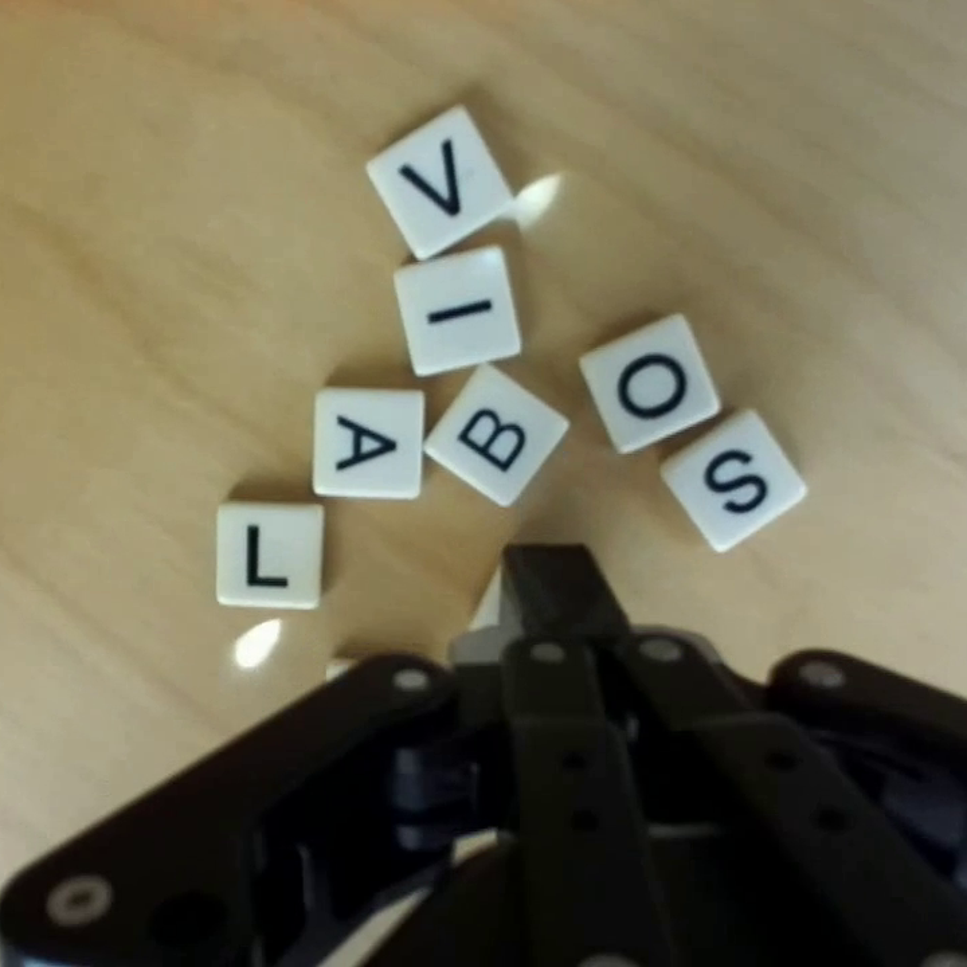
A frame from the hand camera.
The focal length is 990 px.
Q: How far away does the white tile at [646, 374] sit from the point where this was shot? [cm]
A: 16.6 cm
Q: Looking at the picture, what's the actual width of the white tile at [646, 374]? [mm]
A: 19 mm
